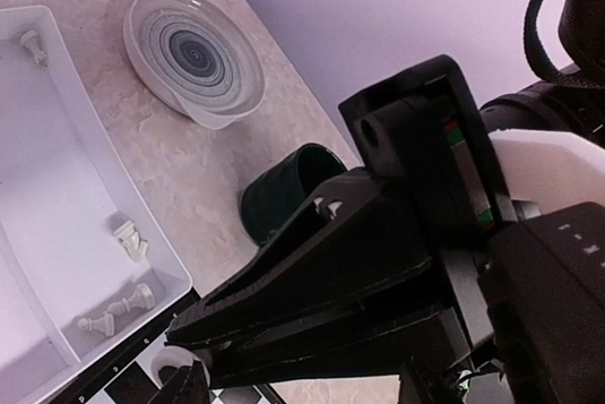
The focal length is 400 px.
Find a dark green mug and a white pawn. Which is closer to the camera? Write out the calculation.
Dark green mug: pixel (271, 198), depth ≈ 36.1 cm
White pawn: pixel (141, 300), depth ≈ 26.2 cm
Compare the depths: 26.2 < 36.1
Closer: white pawn
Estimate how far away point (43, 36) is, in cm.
27.4
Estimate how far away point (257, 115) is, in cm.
48.2
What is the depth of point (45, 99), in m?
0.276
